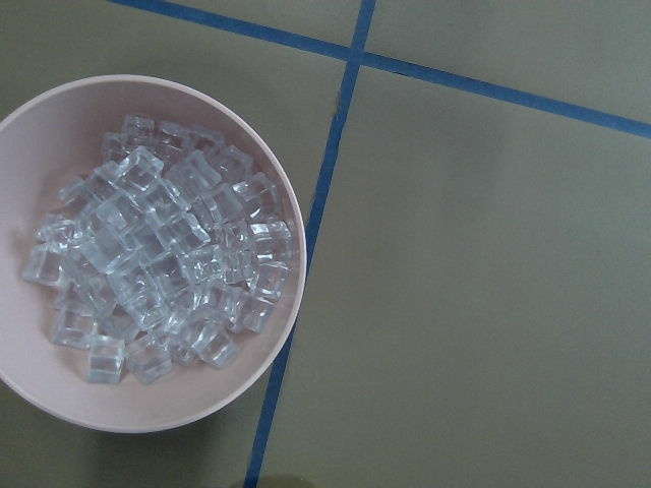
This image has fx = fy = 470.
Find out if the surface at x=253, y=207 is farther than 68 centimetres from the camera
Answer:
Nope
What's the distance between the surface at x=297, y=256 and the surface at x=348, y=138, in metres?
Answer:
Roughly 0.121 metres.
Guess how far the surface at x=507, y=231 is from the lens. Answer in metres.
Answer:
Estimated at 0.365 metres.
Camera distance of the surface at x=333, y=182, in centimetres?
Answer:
35.9 centimetres from the camera.
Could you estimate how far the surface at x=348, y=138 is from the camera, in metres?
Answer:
About 0.358 metres.
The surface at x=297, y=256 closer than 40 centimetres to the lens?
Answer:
Yep
